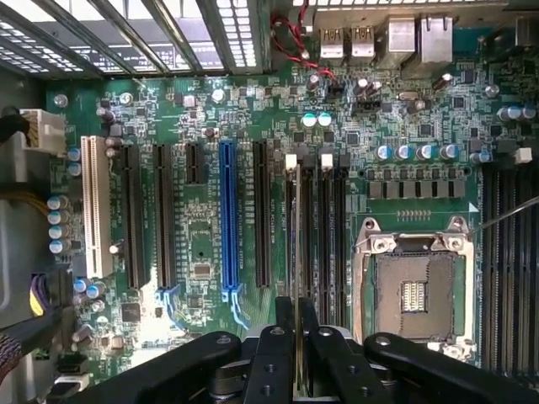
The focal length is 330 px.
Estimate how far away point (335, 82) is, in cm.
18.5
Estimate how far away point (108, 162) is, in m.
0.206
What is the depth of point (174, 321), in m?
0.197
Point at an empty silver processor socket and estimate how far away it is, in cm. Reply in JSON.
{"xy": [411, 290], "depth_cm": 20.9}
